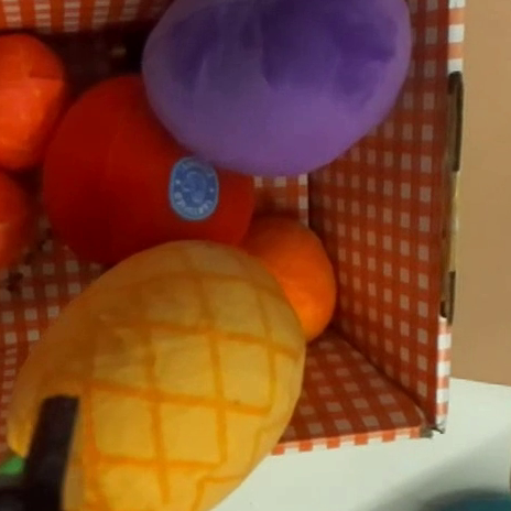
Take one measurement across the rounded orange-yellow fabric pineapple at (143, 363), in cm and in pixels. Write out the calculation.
Real size ≈ 7.5 cm
Opposite edges: (80, 294), (247, 477)
Apparent size = sqrt((247 - 80)^2 + (477 - 294)^2) = 248 px
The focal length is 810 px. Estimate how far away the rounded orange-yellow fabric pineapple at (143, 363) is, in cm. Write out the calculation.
Depth = focal length * real size / apparent size = 810 * 7.5 / 248 = 24.5 cm
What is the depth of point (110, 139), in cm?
28.4
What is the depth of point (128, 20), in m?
0.308
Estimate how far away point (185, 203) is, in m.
0.282
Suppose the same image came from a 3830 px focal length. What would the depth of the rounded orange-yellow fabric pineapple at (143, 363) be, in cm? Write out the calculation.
Depth = focal length * real size / apparent size = 3830 * 7.5 / 248 = 115.8 cm
